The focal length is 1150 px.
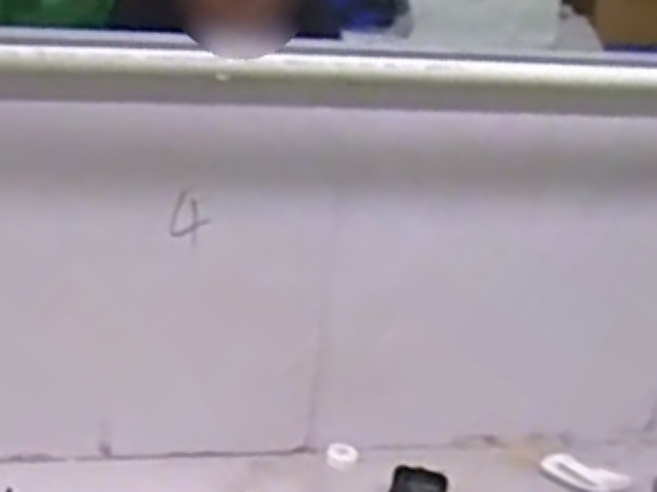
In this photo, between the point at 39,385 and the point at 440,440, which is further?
the point at 440,440

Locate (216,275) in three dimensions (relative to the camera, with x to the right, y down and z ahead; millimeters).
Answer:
(-102, 27, 1044)

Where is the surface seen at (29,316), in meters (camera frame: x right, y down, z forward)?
(-0.269, 0.063, 1.018)

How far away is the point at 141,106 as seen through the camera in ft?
3.14

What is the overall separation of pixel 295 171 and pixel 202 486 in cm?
29.8

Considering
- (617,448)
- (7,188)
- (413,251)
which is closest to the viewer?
(7,188)

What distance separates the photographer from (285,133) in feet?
3.29

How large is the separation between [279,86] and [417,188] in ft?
0.54

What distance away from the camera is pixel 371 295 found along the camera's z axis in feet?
3.57

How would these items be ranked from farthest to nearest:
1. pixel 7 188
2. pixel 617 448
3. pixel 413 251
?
pixel 617 448
pixel 413 251
pixel 7 188

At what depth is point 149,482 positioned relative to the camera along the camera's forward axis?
103.2 cm

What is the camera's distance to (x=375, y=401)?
1128 millimetres

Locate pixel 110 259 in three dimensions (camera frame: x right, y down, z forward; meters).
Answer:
(-0.193, 0.012, 1.014)

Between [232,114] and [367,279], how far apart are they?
0.690ft

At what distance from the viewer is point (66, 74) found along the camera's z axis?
922 millimetres

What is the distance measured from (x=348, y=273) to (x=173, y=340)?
17.3 cm

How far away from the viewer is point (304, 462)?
3.620 feet

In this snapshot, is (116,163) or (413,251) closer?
(116,163)

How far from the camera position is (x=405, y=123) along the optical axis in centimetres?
102.0

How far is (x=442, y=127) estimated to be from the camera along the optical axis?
1.03 m

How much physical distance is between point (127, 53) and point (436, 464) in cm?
48.0

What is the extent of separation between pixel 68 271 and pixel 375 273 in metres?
0.28

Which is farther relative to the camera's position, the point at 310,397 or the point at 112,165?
the point at 310,397
